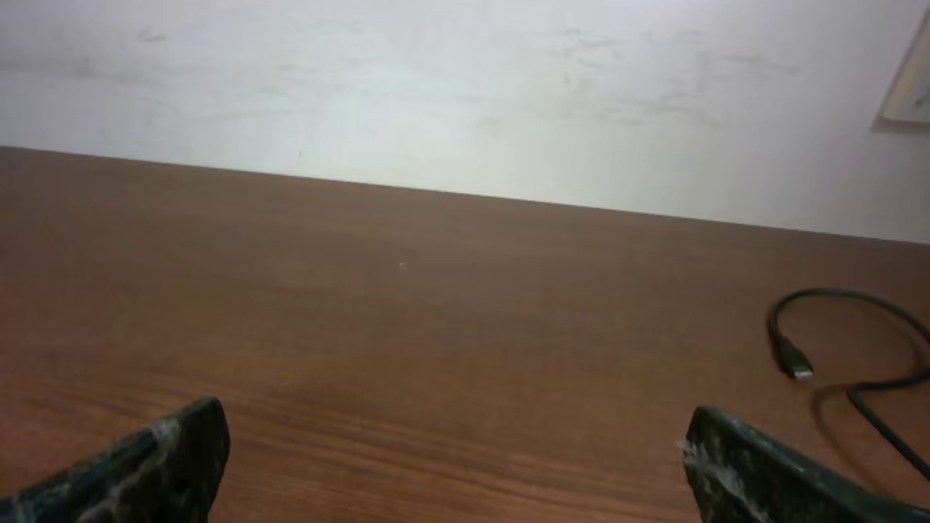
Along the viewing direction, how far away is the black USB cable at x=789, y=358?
About 36.5 centimeters from the camera.
